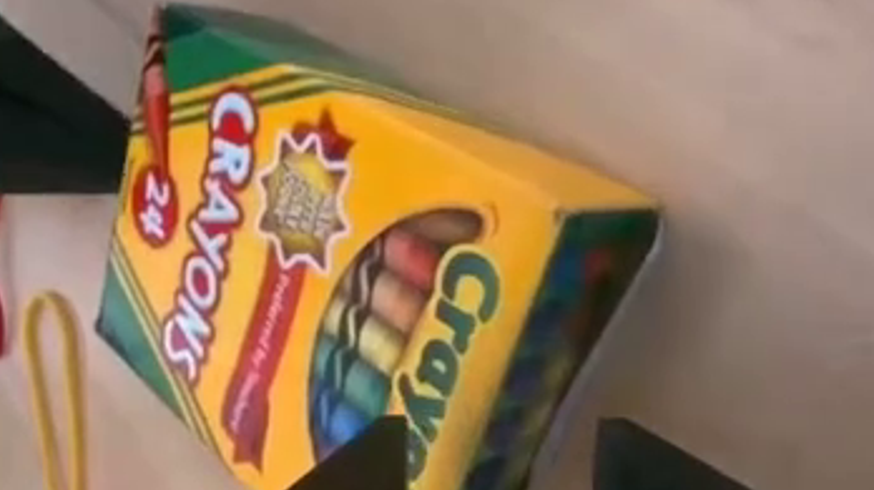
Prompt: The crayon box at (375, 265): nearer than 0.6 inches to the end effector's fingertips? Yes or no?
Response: no

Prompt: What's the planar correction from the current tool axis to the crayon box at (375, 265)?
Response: 0.8 inches to the left; 0.8 inches up

